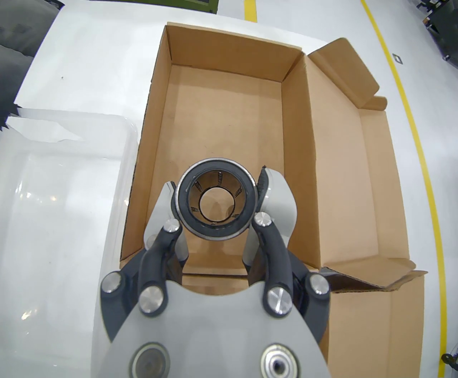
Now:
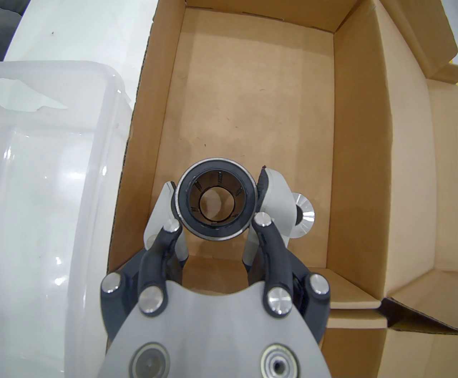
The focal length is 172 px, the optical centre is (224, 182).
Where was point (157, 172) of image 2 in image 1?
[152, 188]
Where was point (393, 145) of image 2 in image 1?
[316, 161]
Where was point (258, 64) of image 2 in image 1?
[226, 107]
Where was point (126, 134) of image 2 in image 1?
[135, 160]
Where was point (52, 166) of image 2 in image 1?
[63, 186]
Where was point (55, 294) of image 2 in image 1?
[62, 295]
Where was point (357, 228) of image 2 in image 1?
[301, 221]
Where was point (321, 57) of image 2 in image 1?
[272, 100]
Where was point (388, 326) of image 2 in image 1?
[328, 289]
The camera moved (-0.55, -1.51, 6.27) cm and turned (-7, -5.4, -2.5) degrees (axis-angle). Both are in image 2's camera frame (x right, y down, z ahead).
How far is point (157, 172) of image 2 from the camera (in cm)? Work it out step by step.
Match in image 1: (152, 188)
Lens distortion: small
With the camera's turn undone = (152, 188) rotated by (7, 5.4, 2.5) degrees = (170, 164)
Disparity in x = 170 - 157 = 13 px
Pixels from centre = 170 - 224 = -54 px
Depth = (focal length * move right - pixels from centre * move ahead) / disparity = (172 * (-0.55) - (-54) * 6.27) / 13 = (-94.6 - (-338.58)) / 13 = 243.98 / 13 = 18.8 cm
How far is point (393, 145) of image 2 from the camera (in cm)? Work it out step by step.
Match in image 1: (316, 161)
Lens distortion: too large to triangulate
Depth: about 13.5 cm
